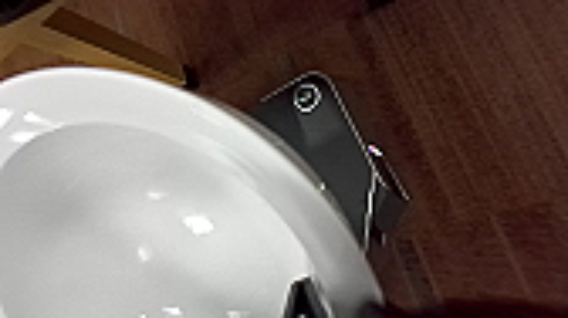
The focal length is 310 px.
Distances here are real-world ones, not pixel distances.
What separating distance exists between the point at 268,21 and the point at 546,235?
0.917 m

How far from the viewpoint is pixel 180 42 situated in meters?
1.131

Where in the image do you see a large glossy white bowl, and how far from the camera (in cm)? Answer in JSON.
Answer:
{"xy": [136, 211], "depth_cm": 18.5}

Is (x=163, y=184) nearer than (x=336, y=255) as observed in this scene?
No

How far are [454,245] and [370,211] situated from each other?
0.359 metres

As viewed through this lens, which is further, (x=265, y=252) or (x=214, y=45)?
(x=214, y=45)

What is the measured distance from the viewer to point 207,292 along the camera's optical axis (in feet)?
0.612

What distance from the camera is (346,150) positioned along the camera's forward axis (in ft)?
1.795

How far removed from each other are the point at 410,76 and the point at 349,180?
408 mm

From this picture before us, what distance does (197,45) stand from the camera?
3.590 ft

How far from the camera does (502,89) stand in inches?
27.75

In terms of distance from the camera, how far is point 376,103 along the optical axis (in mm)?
816

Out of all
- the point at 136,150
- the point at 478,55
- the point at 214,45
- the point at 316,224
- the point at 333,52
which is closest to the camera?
the point at 316,224

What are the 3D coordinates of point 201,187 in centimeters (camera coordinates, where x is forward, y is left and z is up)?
(18.3, 4.9, -1.7)

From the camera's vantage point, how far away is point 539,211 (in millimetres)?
674

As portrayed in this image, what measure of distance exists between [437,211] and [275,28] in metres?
0.704

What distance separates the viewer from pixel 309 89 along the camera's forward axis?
594 millimetres

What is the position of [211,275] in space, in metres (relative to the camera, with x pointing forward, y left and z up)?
(0.187, 0.044, -0.071)
